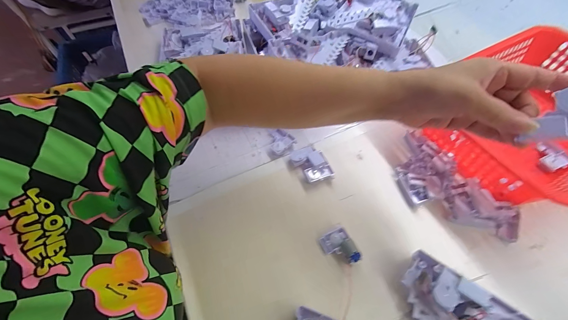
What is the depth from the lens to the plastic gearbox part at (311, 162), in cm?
40.3
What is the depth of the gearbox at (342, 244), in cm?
33.3
